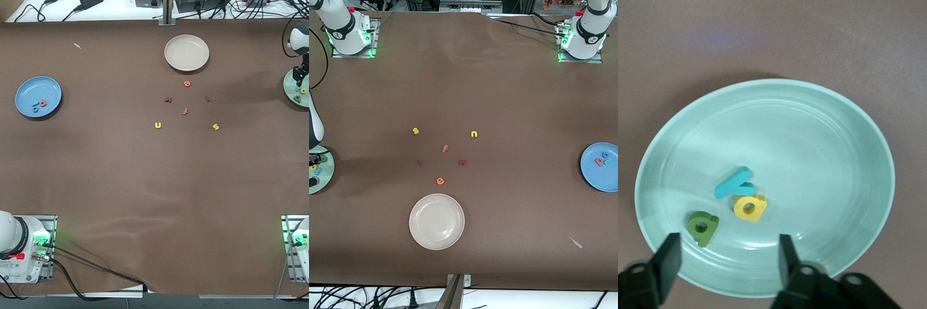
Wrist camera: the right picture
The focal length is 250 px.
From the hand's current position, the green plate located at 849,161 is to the right.
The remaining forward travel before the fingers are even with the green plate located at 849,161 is 4.2 cm.
